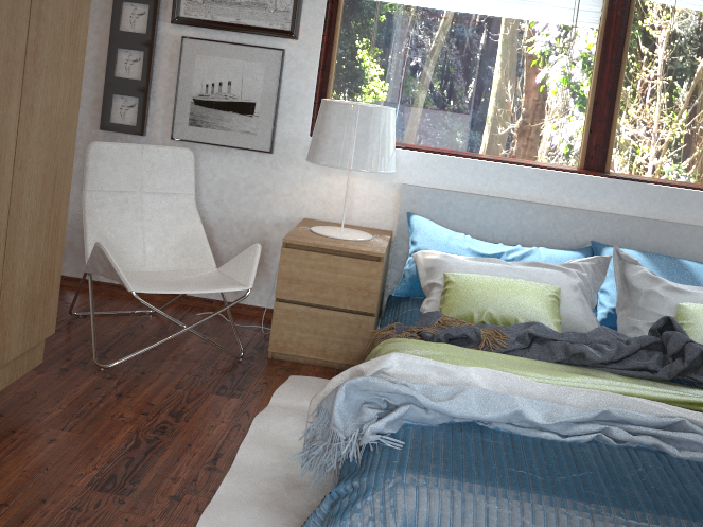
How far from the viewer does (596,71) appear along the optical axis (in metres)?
4.32

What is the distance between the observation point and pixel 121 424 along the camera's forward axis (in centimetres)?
309

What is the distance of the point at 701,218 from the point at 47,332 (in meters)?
2.90

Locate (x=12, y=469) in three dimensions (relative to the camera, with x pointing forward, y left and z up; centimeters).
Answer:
(269, 96, -57)

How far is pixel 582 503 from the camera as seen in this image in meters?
2.26

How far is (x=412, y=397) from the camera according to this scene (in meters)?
2.57

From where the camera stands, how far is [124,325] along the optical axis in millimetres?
4145

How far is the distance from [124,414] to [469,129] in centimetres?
217

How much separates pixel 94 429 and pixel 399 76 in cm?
227

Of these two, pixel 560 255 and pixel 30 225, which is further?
pixel 560 255

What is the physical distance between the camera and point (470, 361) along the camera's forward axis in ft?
9.64

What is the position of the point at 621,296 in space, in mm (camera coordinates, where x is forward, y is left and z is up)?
(3872, -1113, -129)

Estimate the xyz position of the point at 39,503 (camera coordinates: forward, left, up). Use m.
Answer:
(2.53, 0.82, -0.62)

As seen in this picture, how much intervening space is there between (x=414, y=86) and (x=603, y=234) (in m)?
1.13

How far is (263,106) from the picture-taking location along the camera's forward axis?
435 cm

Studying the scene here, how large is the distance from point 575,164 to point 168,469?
8.27 ft

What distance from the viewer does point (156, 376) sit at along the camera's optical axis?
11.7 feet

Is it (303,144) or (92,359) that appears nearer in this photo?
(92,359)

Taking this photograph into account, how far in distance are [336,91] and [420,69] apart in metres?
0.42

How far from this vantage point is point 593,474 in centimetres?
243

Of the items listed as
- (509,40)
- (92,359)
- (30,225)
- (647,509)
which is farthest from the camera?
(509,40)

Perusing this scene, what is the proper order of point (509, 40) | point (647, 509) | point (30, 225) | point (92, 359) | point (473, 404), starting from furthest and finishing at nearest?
point (509, 40) → point (92, 359) → point (30, 225) → point (473, 404) → point (647, 509)
